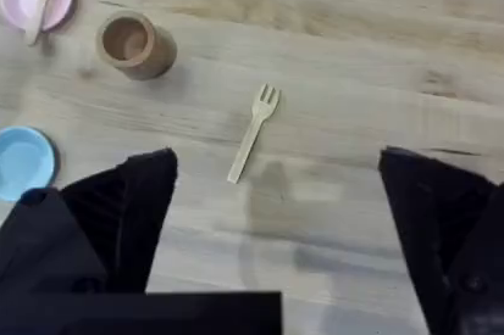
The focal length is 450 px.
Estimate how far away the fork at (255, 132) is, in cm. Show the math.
True size ≈ 10.6 cm
Endpoints: (240, 179), (272, 85)
Apparent size = √((272 - 240)² + (179 - 85)²) = 99 px
Depth = focal length × true size / apparent size = 450 × 10.6 / 99 = 48.2 cm
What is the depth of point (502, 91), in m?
0.483
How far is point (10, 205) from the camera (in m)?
0.477
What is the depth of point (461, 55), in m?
0.488
